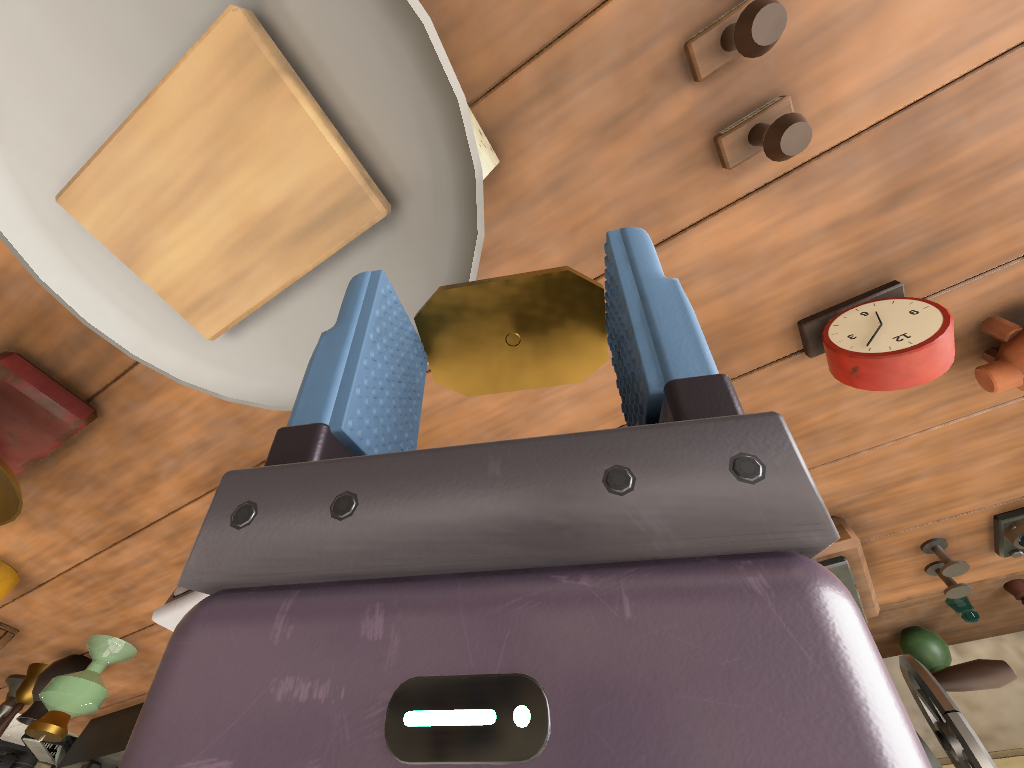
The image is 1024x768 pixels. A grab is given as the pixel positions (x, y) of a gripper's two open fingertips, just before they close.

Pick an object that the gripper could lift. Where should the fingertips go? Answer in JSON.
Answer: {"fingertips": [[757, 173], [787, 94]]}

